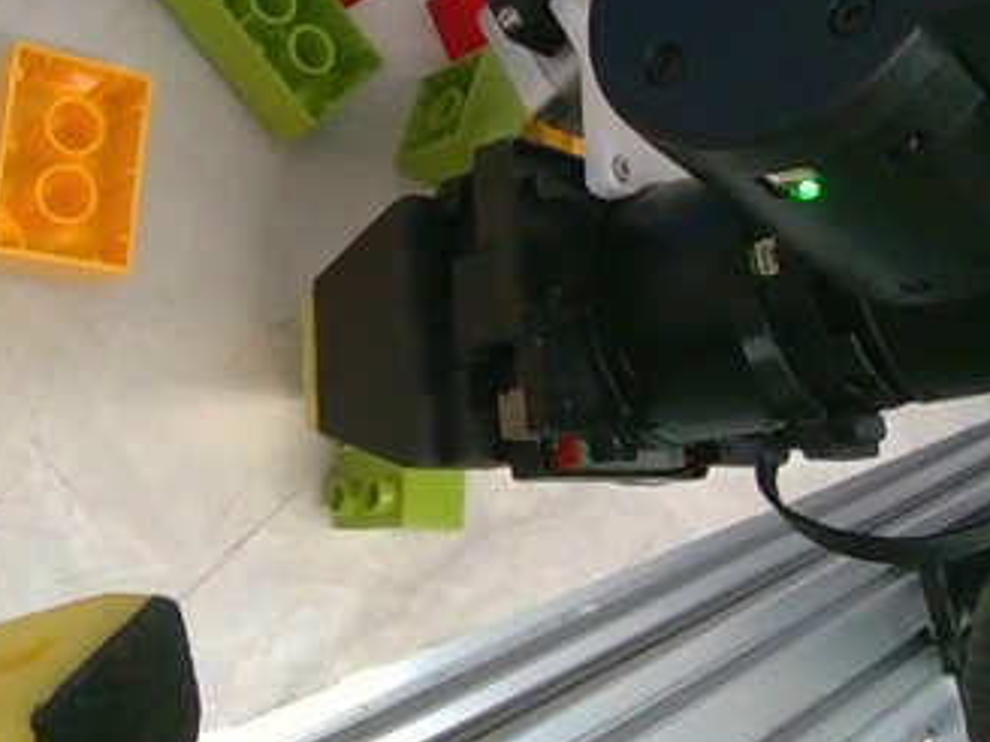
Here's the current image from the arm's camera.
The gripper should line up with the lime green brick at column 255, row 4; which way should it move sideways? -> Left
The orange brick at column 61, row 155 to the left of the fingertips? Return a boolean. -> True
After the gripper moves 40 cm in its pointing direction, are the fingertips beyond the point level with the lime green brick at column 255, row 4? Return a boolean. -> True
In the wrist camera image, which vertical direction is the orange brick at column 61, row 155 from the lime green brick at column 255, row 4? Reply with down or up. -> Down
